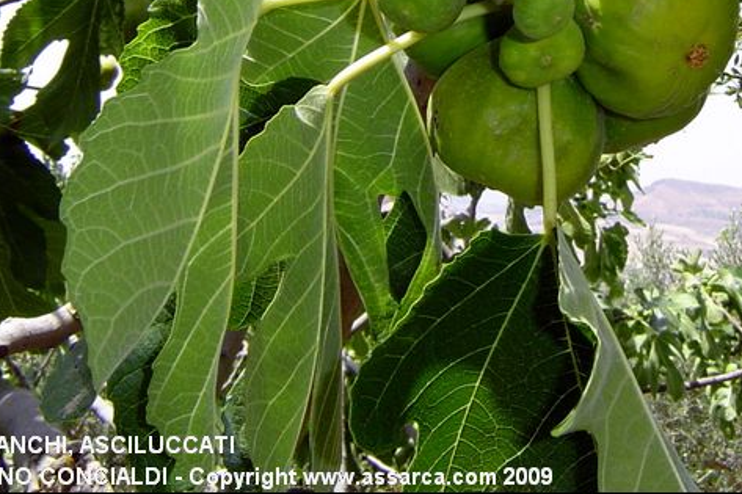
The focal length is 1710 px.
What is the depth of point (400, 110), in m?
0.559
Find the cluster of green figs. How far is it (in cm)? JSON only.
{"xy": [545, 22], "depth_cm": 48.4}
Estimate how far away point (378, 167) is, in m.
0.558
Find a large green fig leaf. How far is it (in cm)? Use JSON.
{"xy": [170, 206], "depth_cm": 45.8}
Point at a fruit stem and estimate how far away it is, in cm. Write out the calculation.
Location: (546, 159)
Edges: (545, 83), (549, 237)
Span in the image = √((549 − 545)² + (237 − 83)²) = 154 px
Physical span ≈ 4.5 cm
Distance = focal length × physical span ÷ span in the image = 1710 × 4.5 ÷ 154 = 50.0 cm
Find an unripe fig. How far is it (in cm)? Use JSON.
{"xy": [653, 19], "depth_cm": 49.1}
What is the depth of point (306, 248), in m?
0.522
